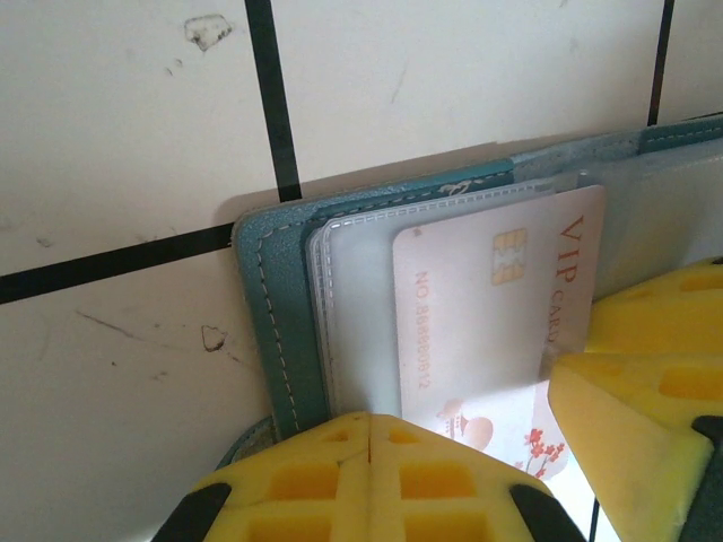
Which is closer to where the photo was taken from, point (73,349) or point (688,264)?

Of point (73,349) and point (688,264), the one in front from the camera's view is point (73,349).

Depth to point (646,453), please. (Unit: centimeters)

From the viewpoint of this photo, point (646,453) is 7.6 centimetres away.

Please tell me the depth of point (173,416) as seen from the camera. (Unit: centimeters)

Point (173,416) lies at roughly 7.9 centimetres from the camera.

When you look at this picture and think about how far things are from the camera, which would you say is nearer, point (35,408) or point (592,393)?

In the depth comparison of point (35,408) and point (592,393), the closer one is point (35,408).

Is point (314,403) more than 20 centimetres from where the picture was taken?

No

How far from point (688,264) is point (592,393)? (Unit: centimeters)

Point (688,264) lies at a distance from point (592,393) of about 6.0 centimetres.

